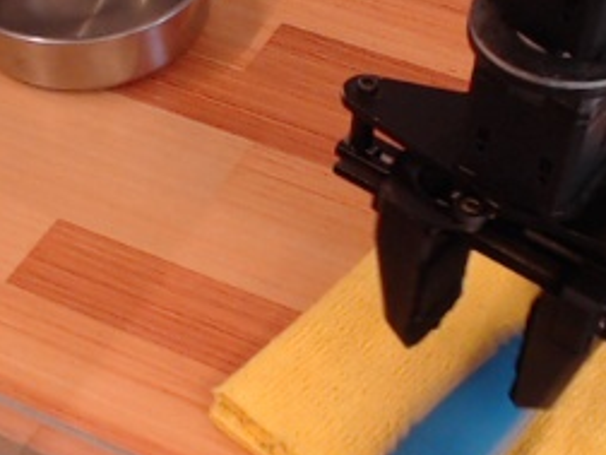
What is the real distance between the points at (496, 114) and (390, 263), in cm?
6.3
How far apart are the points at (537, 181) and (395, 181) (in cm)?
4.3
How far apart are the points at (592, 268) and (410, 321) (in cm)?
6.0
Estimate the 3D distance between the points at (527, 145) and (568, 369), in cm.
6.2
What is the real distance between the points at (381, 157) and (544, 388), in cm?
7.1
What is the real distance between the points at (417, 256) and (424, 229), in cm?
1.0
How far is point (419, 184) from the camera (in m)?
0.360
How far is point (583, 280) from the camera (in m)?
0.340
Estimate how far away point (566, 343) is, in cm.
34.7
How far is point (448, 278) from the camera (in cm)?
39.0
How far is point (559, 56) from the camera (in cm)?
30.3
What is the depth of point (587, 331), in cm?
34.0
